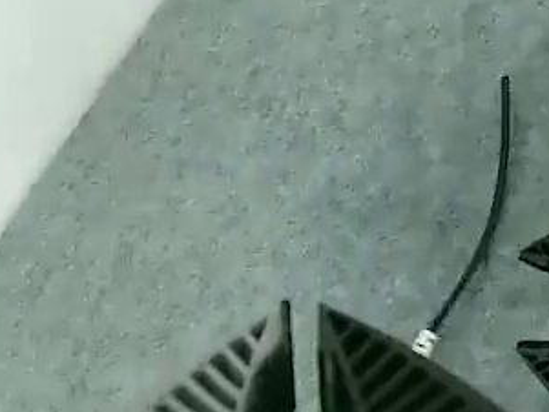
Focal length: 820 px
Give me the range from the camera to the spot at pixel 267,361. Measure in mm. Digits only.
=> 116
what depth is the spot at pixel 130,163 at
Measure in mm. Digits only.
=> 459
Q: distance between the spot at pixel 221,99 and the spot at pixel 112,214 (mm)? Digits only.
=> 85
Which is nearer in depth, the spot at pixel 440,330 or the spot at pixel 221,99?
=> spot at pixel 440,330
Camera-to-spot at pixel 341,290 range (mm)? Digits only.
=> 363
